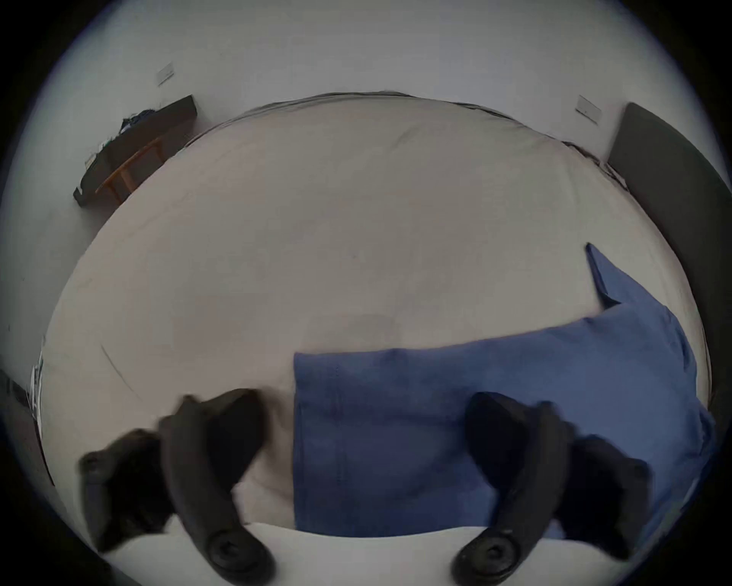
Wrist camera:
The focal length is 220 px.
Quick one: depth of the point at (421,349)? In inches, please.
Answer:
4.0 inches.
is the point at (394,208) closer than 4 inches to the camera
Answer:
No.
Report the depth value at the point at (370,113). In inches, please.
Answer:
15.2 inches.
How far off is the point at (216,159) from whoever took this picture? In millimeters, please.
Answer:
290 millimeters.
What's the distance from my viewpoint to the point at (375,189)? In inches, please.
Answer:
7.1 inches.
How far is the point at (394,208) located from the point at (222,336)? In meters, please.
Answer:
0.151 meters.
